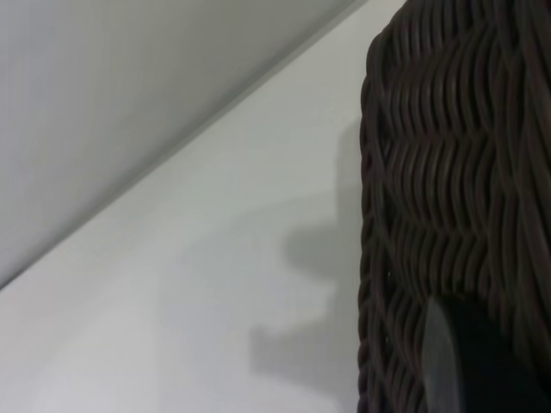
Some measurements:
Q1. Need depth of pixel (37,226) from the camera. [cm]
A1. 40.2 centimeters

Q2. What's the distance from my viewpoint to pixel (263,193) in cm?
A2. 34.9 centimeters

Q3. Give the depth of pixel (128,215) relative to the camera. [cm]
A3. 36.8 centimeters

